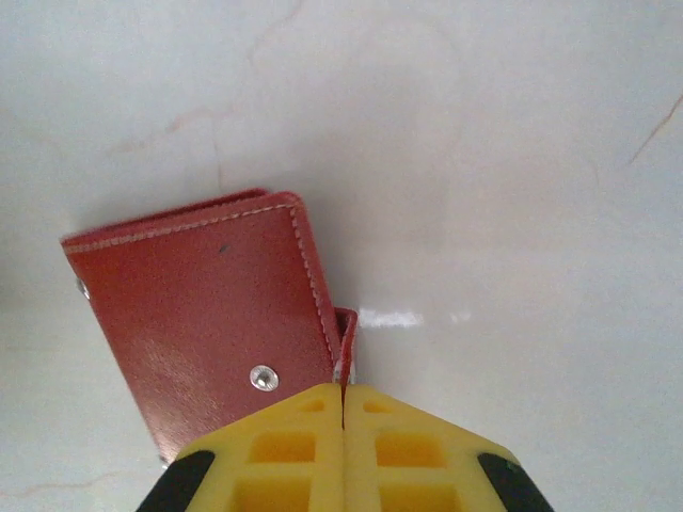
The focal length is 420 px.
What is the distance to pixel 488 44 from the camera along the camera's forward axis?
4.51 inches

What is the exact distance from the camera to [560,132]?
12.1cm

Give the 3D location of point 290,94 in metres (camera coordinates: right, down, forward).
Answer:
(-0.014, -0.047, 0.122)

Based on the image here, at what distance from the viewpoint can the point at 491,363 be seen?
0.147m

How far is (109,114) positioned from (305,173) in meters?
0.063

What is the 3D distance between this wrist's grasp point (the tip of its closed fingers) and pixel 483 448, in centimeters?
3.6

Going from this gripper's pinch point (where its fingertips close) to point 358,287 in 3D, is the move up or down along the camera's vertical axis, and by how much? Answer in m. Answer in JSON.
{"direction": "up", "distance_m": 0.023}

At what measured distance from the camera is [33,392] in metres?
0.164

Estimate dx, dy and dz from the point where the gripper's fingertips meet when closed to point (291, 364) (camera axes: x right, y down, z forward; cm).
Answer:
(-1.6, -0.1, 3.3)

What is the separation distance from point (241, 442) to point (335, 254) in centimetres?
7.8

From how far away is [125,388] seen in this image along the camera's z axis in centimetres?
16.1

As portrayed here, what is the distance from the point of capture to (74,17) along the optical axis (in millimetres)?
119

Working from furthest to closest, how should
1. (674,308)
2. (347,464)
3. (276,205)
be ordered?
1. (674,308)
2. (276,205)
3. (347,464)

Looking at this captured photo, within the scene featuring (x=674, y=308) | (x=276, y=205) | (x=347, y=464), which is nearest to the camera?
(x=347, y=464)

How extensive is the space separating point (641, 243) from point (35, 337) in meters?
0.212

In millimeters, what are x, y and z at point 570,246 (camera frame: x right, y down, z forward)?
(73, -3, 131)

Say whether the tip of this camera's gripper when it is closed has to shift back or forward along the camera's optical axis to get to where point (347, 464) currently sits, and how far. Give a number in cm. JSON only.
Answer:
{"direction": "back", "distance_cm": 3.3}

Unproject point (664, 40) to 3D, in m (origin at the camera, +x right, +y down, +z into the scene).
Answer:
(0.087, -0.058, 0.112)

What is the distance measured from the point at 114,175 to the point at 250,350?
0.071 m

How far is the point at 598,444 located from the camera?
0.155m

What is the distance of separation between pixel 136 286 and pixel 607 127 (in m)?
0.147

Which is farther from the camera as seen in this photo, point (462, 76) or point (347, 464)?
point (462, 76)

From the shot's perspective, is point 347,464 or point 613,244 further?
point 613,244

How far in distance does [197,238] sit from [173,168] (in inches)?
1.13

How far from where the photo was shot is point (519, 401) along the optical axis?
15.1 centimetres

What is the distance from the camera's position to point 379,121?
0.123m

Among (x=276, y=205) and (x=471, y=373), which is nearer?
(x=276, y=205)
